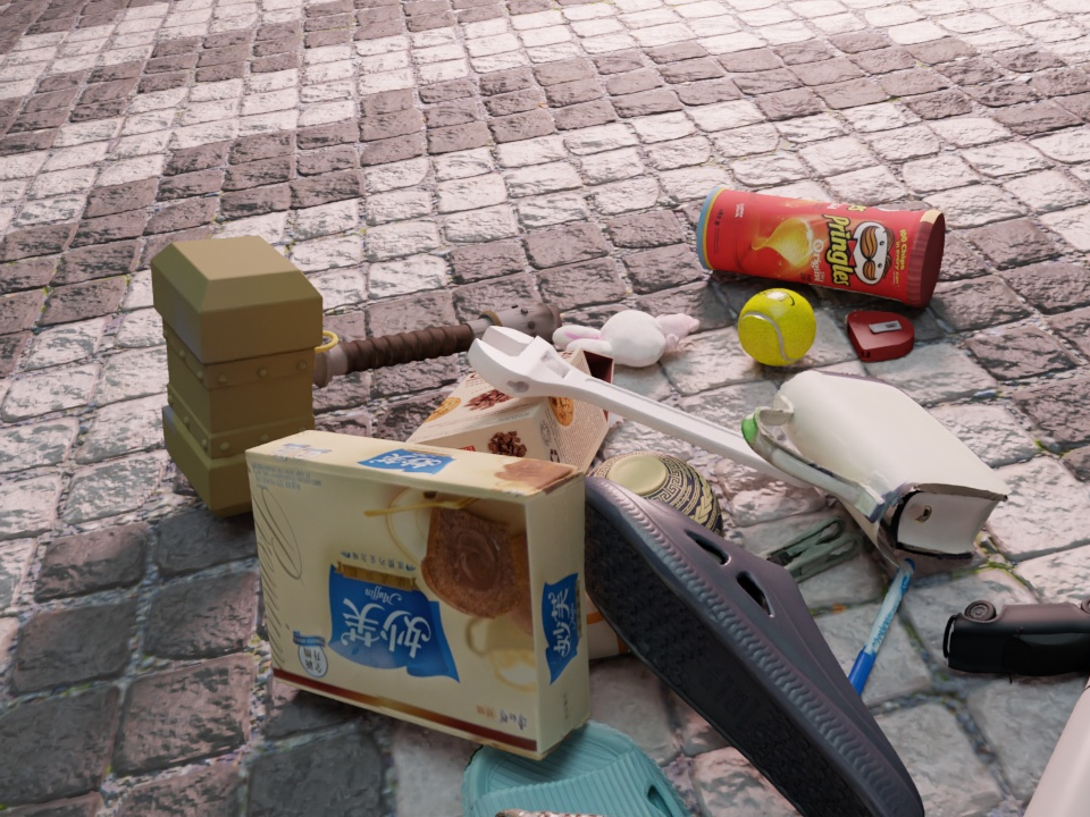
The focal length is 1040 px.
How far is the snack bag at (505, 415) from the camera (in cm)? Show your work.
Opposite edges: (408, 441), (610, 359)
True size across the view ≈ 16.3 cm
Size in pixels = √((610 - 408)² + (441 - 359)²) = 218 px
Depth = focal length × true size / size in pixels = 1040 × 16.3 / 218 = 77.8 cm
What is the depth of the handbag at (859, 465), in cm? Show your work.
Opposite edges: (779, 388), (975, 547)
True size across the view ≈ 17.0 cm
Size in pixels = √((975 - 779)² + (547 - 388)²) = 252 px
Depth = focal length × true size / size in pixels = 1040 × 17.0 / 252 = 70.2 cm
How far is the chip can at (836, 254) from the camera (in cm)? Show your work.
Opposite edges: (698, 217), (941, 261)
True size across the view ≈ 22.8 cm
Size in pixels = √((941 - 698)² + (261 - 217)²) = 247 px
Depth = focal length × true size / size in pixels = 1040 × 22.8 / 247 = 96.0 cm
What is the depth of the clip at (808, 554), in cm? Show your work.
Opposite edges: (779, 565), (855, 526)
True size across the view ≈ 5.8 cm
Size in pixels = √((855 - 779)² + (565 - 526)²) = 85 px
Depth = focal length × true size / size in pixels = 1040 × 5.8 / 85 = 71.0 cm
